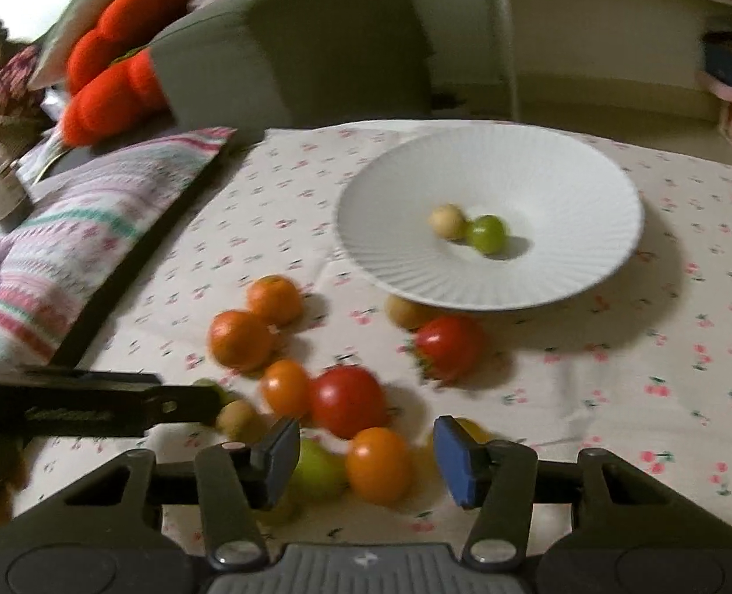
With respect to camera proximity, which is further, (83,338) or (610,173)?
(83,338)

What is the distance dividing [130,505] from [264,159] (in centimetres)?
47.4

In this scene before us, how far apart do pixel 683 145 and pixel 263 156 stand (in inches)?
44.39

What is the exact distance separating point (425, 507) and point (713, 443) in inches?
6.33

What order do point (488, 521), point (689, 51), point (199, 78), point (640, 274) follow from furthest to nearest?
point (689, 51), point (199, 78), point (640, 274), point (488, 521)

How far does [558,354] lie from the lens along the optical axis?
0.230 metres

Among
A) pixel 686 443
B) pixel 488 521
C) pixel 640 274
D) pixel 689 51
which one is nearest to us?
pixel 488 521

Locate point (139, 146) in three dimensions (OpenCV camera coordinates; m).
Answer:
(-0.305, -0.209, 0.505)

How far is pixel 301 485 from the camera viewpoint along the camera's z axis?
0.643ft

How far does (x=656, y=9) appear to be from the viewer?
826mm

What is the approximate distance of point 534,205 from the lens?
0.308 m

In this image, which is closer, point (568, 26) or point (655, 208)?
point (655, 208)

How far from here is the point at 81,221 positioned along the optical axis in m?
0.381

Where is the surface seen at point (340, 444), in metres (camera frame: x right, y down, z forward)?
(-0.014, 0.080, 0.225)

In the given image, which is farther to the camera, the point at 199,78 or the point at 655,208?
the point at 199,78

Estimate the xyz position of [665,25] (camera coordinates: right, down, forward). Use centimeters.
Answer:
(87.1, -81.7, 84.9)

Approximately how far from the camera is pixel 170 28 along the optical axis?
1.464 ft

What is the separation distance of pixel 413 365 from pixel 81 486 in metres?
0.204

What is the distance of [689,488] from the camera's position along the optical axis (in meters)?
0.155

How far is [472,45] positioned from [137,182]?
1.039m

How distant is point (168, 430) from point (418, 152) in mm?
288

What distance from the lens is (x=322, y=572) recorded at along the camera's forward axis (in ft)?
0.165

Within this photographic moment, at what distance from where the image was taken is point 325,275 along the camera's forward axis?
0.325m
